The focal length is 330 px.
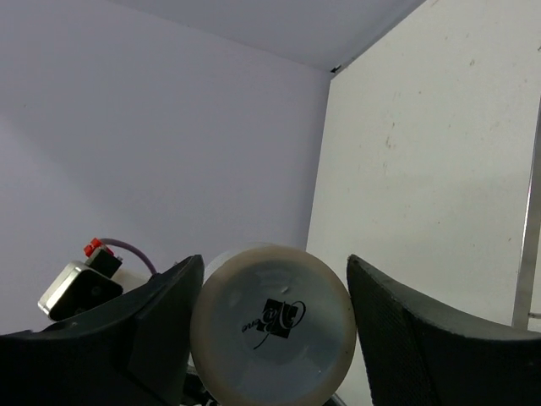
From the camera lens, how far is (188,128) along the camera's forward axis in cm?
81.3

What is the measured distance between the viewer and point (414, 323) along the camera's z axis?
0.224ft

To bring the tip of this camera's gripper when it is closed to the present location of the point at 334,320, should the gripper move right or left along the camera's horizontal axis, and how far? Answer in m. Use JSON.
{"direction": "right", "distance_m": 0.023}

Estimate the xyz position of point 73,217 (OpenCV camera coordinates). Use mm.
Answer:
(-458, 21, 738)

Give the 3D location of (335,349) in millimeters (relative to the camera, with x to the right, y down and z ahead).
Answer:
(21, 52, 123)

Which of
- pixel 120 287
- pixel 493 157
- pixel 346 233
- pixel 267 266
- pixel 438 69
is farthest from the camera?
pixel 346 233

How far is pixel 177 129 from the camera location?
805 millimetres

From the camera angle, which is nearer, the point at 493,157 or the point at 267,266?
the point at 267,266

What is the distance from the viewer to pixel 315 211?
33.18 inches

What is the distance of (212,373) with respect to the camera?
115 millimetres

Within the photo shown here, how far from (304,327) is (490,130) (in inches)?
14.92

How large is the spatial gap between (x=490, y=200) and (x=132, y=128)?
2.393 feet

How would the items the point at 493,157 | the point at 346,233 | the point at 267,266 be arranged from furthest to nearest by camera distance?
the point at 346,233 → the point at 493,157 → the point at 267,266

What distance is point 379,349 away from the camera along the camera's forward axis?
8.5cm

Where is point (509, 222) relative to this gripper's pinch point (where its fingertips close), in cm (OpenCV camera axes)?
(24.5, -0.3, 19.6)

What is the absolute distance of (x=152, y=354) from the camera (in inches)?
2.94

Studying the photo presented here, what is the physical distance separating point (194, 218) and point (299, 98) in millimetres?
424

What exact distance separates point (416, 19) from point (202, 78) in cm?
49.8

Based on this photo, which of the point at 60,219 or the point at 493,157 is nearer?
the point at 493,157

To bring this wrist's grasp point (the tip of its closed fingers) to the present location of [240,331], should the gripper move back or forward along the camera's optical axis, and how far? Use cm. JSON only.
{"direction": "back", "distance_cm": 2.6}

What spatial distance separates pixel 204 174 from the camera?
82.4 cm

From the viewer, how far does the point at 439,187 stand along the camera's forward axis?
45.0 centimetres

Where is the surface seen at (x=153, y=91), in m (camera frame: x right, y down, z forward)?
(-0.296, -0.278, 0.790)

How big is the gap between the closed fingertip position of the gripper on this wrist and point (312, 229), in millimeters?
704

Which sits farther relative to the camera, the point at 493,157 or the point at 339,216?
the point at 339,216

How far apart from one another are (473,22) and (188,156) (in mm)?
619

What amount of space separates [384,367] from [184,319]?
0.06 m
